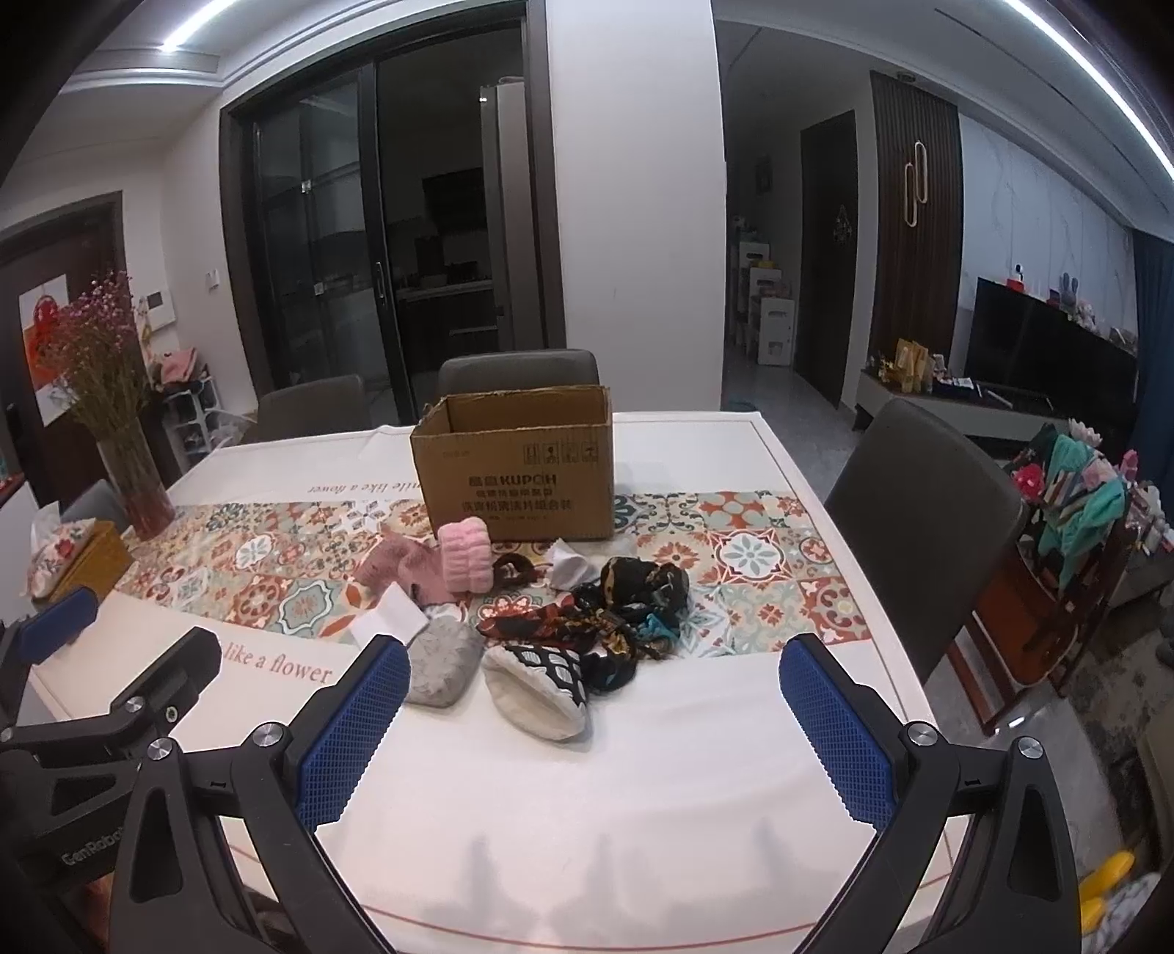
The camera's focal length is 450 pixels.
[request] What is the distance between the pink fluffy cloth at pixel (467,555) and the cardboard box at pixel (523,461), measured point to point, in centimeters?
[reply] approx 12.1 cm
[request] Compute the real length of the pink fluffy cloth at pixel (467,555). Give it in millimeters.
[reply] around 78 mm
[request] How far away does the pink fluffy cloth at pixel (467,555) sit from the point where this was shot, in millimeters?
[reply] Close to 465 mm.
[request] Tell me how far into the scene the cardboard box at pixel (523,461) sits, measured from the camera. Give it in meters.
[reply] 0.501 m.
